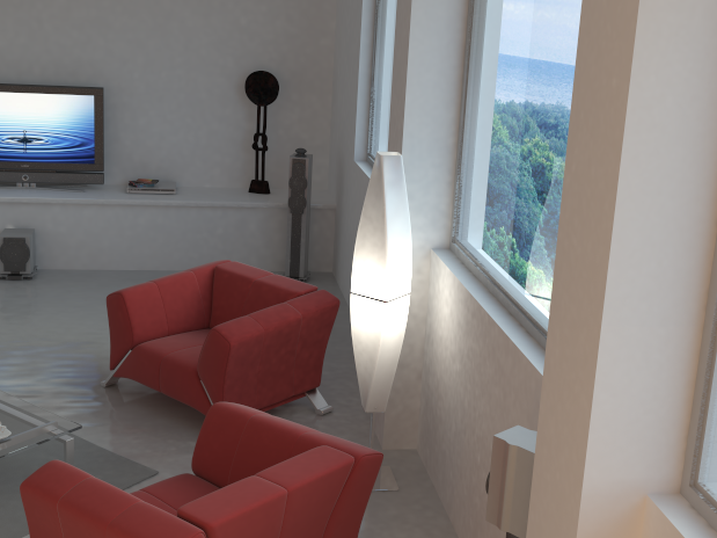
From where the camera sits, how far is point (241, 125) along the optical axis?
31.5 ft

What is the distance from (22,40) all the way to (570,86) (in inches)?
257

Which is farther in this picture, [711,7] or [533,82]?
[533,82]

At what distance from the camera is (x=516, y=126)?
4617mm

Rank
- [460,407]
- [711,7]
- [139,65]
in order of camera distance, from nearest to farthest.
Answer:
[711,7], [460,407], [139,65]

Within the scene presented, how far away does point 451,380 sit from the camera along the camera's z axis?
521 cm

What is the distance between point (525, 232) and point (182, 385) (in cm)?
246

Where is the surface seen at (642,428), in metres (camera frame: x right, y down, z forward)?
(0.81, 0.45, 2.94)

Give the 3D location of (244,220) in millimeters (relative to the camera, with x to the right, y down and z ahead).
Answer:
(-1020, -433, 9231)

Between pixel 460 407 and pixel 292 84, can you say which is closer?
pixel 460 407

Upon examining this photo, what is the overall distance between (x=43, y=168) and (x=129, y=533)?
6178mm

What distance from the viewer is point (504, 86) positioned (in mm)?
4790

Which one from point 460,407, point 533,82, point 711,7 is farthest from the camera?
point 460,407

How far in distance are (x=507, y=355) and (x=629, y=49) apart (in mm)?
1892

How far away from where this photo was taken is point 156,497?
447cm

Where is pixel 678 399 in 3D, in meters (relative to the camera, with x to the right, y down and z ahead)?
(0.91, 0.37, 2.93)

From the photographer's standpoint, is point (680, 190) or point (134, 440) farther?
point (134, 440)

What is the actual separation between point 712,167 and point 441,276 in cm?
273

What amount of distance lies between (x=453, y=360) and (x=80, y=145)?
5.22 metres

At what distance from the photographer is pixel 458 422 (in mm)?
5073

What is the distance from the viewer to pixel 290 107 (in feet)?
31.5

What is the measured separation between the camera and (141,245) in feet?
30.0

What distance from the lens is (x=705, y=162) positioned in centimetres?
275
